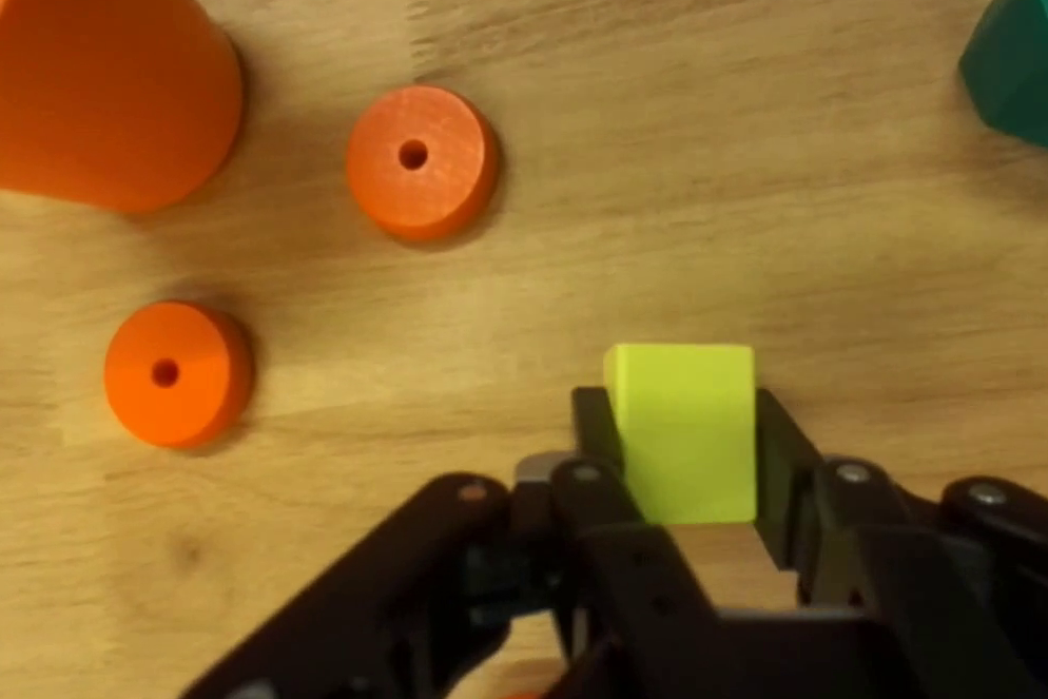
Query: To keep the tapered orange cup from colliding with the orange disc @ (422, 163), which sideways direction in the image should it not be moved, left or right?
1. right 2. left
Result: 1. right
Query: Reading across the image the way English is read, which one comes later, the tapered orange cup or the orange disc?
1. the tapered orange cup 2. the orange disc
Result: 2. the orange disc
